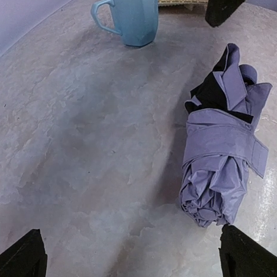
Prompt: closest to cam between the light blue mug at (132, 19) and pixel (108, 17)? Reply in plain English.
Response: In this photo, of the light blue mug at (132, 19) and pixel (108, 17), the one closer to the camera is the light blue mug at (132, 19).

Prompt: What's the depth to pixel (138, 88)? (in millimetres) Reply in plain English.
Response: Relative to the camera, pixel (138, 88) sits at a depth of 290 millimetres.

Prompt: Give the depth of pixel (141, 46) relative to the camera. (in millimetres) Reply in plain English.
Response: The distance between the lens and pixel (141, 46) is 344 millimetres.

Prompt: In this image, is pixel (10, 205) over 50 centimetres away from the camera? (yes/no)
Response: No

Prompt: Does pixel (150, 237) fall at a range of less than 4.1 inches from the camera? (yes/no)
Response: No

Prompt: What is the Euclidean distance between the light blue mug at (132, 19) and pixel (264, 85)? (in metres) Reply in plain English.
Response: Measured in 3D, the distance from the light blue mug at (132, 19) to pixel (264, 85) is 0.22 metres.

